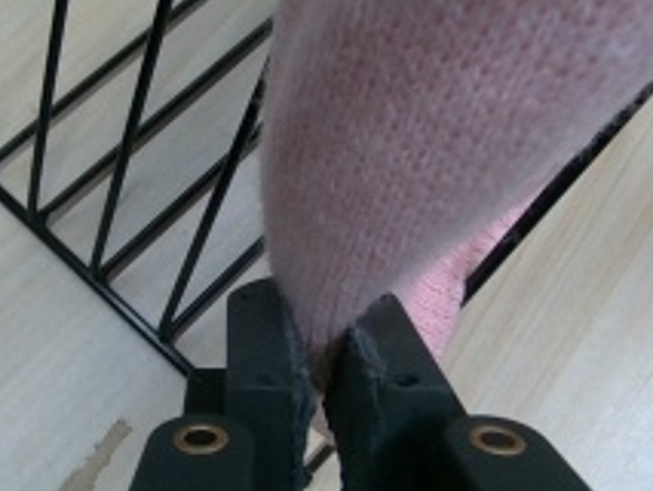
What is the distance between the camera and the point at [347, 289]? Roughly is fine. ~0.09 metres.
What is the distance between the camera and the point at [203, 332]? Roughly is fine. ~0.22 metres.
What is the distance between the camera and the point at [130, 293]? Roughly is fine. ~0.22 metres.
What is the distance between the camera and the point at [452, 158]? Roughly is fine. ~0.08 metres.
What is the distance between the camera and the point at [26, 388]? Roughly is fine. ~0.21 metres.
